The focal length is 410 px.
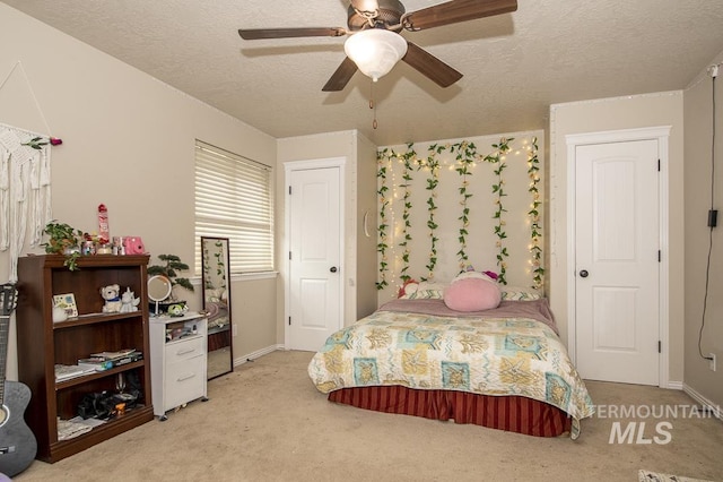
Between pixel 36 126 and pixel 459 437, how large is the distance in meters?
3.21

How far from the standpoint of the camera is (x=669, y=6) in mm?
2311

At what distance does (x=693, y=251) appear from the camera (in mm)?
3307

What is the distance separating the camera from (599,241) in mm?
3736

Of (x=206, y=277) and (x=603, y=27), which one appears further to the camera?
(x=206, y=277)

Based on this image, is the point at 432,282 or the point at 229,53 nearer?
the point at 229,53

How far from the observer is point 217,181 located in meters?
4.08

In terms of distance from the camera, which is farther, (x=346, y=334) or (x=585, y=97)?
(x=585, y=97)

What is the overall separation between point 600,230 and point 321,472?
3.13 metres

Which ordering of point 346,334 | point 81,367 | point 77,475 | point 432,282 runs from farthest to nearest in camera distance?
point 432,282
point 346,334
point 81,367
point 77,475

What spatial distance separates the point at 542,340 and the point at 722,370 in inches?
51.9

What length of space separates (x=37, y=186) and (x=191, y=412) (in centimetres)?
178

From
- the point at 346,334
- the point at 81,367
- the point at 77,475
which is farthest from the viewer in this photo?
the point at 346,334

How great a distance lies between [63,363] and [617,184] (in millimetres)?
4474

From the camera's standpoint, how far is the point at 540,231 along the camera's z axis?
15.2 feet

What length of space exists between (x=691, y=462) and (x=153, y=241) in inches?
150

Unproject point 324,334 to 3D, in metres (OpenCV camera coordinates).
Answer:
(-0.42, 1.07, 4.72)

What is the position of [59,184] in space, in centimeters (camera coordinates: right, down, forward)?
(-191, -35, 262)

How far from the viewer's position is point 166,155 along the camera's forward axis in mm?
3430

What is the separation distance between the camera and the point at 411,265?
5145 mm

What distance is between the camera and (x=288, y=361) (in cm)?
433

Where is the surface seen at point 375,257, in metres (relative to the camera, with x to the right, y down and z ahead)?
(0.18, 0.21, 5.25)

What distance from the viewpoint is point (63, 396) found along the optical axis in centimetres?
258
